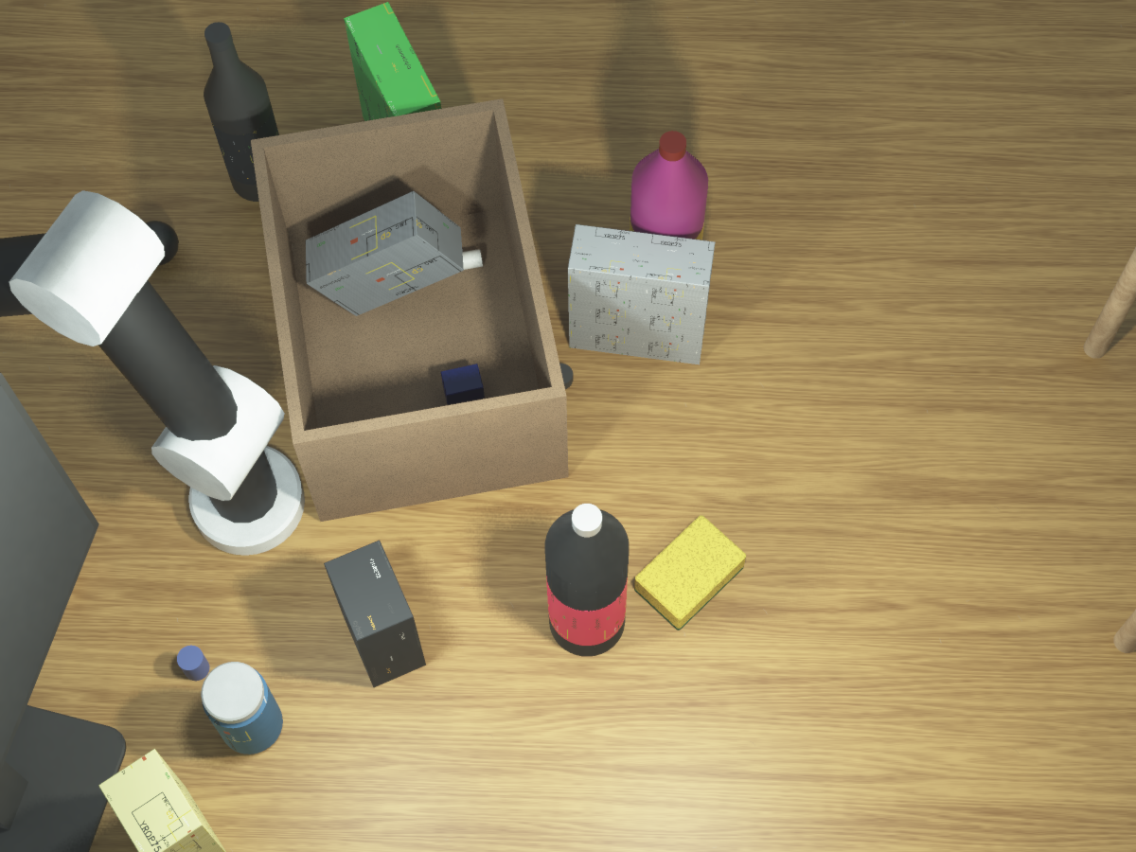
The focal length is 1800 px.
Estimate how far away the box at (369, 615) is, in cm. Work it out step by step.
Physical size ~ 6.6 cm
Opposite edges: (348, 625), (405, 601)
Size in pixels = sqrt((405 - 348)**2 + (625 - 601)**2) = 62 px
Depth = focal length * physical size / size in pixels = 1800 * 6.6 / 62 = 191.6 cm
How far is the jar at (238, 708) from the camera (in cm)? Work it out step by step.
Physical size ~ 6.8 cm
Opposite edges: (213, 723), (270, 692)
Size in pixels = sqrt((270 - 213)**2 + (723 - 692)**2) = 65 px
Depth = focal length * physical size / size in pixels = 1800 * 6.8 / 65 = 188.3 cm
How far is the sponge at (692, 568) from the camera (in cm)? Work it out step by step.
Physical size ~ 11.9 cm
Opposite edges: (653, 608), (725, 536)
Size in pixels = sqrt((725 - 653)**2 + (608 - 536)**2) = 102 px
Depth = focal length * physical size / size in pixels = 1800 * 11.9 / 102 = 210.0 cm
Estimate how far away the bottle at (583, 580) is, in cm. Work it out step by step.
Physical size ~ 8.4 cm
Opposite edges: (546, 580), (627, 580)
Size in pixels = 627 - 546 = 81 px
Depth = focal length * physical size / size in pixels = 1800 * 8.4 / 81 = 186.7 cm
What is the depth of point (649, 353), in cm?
221.1
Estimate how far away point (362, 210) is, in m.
2.26
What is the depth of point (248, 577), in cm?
210.4
